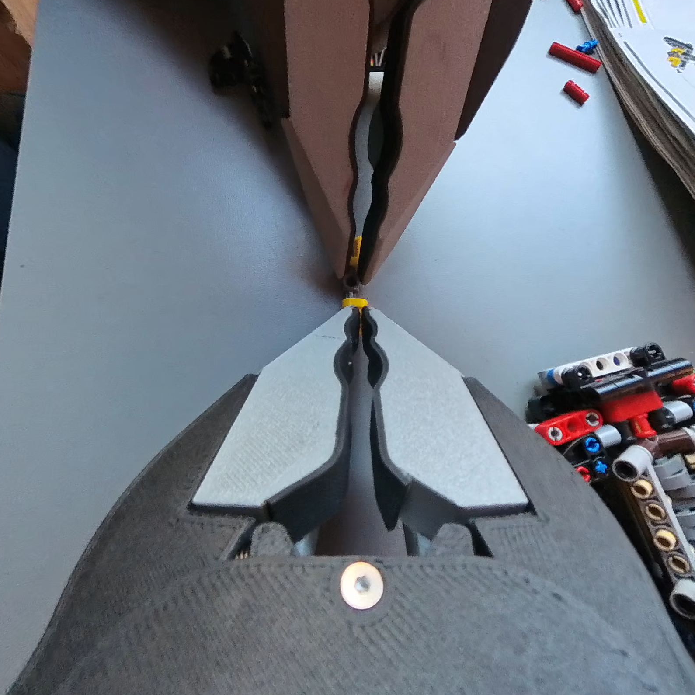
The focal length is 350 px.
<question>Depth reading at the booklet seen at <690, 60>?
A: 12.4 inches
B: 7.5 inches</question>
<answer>B</answer>
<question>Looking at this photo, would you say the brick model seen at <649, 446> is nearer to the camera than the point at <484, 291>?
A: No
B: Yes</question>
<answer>B</answer>
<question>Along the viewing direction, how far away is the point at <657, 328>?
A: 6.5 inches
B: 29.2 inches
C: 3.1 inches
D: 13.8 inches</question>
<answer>A</answer>
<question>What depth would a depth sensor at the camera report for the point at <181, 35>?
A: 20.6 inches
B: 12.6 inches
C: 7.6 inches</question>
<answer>C</answer>
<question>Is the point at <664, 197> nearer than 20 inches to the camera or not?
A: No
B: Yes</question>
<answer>B</answer>
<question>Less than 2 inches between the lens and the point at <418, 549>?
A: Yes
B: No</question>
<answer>B</answer>
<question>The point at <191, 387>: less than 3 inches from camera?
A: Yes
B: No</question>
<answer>B</answer>
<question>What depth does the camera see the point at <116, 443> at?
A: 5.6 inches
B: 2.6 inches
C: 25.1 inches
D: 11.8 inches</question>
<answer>A</answer>
